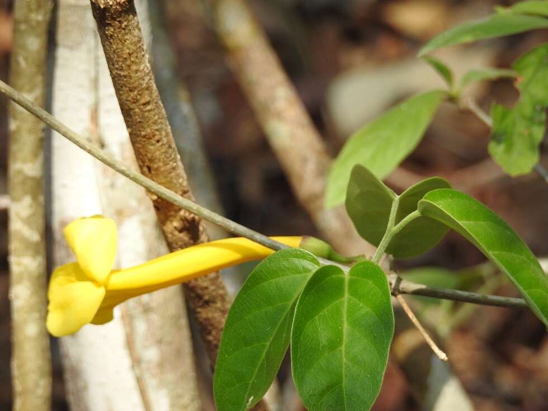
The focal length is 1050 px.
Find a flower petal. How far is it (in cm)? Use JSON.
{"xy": [71, 300], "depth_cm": 26.8}
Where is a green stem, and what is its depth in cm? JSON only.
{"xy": [387, 232], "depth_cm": 26.7}
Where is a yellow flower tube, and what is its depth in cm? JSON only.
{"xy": [116, 287], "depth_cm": 27.4}
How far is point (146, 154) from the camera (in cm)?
27.5
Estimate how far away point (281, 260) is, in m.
0.258
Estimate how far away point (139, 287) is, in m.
0.276
